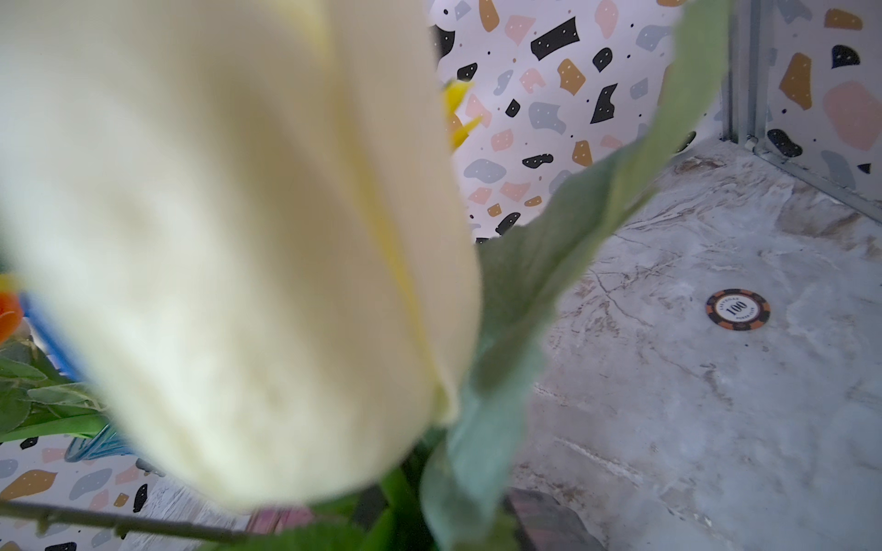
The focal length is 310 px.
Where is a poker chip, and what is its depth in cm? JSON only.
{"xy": [739, 311], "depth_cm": 26.4}
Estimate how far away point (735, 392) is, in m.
0.234
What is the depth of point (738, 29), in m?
0.336
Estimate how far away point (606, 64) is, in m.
0.375
